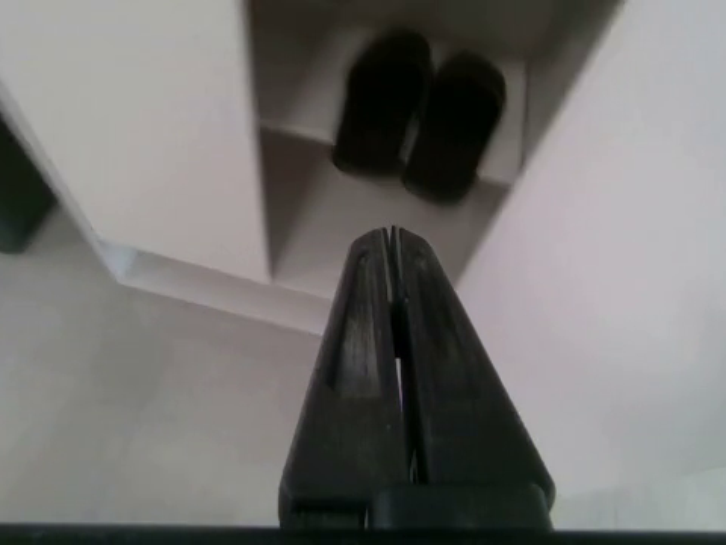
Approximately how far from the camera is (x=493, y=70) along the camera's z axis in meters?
0.576

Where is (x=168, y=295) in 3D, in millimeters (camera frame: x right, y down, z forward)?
(-342, 41, 863)

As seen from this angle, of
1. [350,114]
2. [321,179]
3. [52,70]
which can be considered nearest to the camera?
[52,70]

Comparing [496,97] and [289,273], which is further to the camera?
[289,273]

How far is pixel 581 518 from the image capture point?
0.758 metres

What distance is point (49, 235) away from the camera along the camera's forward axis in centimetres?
94.1

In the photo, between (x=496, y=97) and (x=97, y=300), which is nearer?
(x=496, y=97)

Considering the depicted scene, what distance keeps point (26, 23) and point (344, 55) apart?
1.174 ft

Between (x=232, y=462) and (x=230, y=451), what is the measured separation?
1.6 cm

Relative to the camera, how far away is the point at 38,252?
3.038ft

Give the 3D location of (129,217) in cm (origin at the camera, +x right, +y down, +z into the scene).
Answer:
(-26.6, -6.3, 55.6)

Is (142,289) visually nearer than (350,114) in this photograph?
No

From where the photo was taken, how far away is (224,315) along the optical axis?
860mm

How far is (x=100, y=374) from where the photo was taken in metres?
0.818

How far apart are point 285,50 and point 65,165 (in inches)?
11.77

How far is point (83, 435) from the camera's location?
0.766 metres

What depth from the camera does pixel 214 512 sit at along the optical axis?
72.4cm

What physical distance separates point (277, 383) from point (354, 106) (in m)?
0.473

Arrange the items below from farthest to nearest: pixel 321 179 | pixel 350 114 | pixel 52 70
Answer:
pixel 321 179, pixel 350 114, pixel 52 70

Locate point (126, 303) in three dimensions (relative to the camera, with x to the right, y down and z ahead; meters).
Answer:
(-0.424, 0.055, 0.875)

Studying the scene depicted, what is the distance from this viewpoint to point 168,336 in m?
0.854

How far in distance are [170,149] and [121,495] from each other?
55.6cm

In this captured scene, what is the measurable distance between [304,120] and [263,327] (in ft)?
1.307
